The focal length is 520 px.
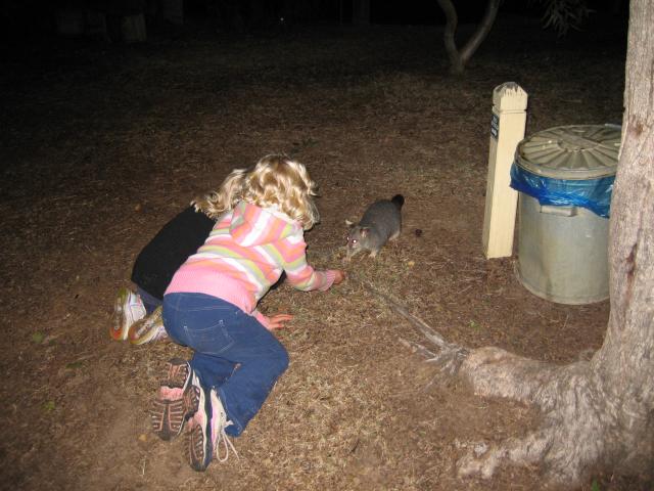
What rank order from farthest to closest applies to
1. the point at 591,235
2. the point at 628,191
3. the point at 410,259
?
the point at 410,259
the point at 591,235
the point at 628,191

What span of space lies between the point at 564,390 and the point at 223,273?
202cm

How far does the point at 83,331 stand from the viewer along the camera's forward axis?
4059 mm

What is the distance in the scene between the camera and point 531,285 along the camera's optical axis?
403cm

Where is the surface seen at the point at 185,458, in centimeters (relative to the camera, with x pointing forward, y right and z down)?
(302, -83, 125)

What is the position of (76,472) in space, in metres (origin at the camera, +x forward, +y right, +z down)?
(3.00, -1.46, 1.32)

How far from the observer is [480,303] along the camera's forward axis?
4.02 metres

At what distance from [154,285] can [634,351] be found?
299cm

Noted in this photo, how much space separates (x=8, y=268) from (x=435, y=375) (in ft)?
13.4

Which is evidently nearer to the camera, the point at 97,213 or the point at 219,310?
the point at 219,310

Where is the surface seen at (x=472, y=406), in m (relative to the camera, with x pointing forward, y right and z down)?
(3.14, 0.89, 0.98)

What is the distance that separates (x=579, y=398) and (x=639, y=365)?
0.39m

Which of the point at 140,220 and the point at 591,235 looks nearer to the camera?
the point at 591,235

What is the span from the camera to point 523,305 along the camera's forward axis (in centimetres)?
396

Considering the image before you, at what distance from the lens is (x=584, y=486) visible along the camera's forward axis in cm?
267

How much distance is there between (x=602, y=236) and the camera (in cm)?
355

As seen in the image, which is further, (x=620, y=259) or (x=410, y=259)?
(x=410, y=259)

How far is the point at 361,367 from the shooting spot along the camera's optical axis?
352 centimetres

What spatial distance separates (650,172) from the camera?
221cm

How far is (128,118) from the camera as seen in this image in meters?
8.63

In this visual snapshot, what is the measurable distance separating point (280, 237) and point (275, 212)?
0.16m

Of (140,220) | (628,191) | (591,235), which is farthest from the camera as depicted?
(140,220)

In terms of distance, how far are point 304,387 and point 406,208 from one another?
2674 millimetres
